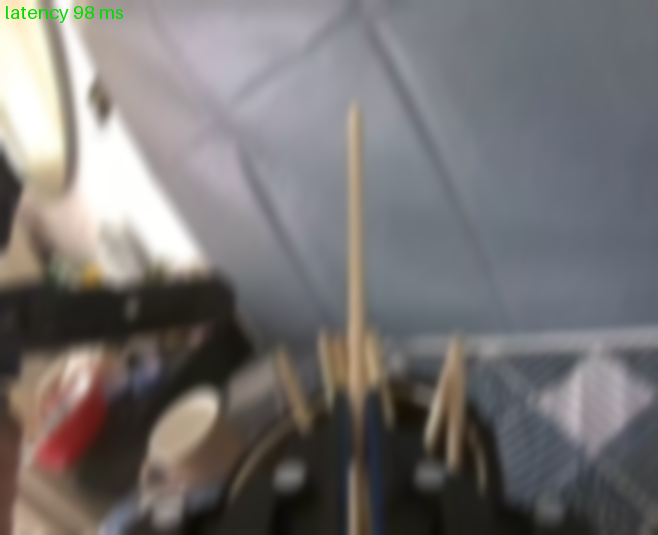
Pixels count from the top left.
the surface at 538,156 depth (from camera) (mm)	240
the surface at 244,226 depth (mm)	461
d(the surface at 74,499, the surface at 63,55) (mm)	1026
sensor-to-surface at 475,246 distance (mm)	312
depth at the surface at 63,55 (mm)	468
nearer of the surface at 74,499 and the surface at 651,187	surface at 651,187
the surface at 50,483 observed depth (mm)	708
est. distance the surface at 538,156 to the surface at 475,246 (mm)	98
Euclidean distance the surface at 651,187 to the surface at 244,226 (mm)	416
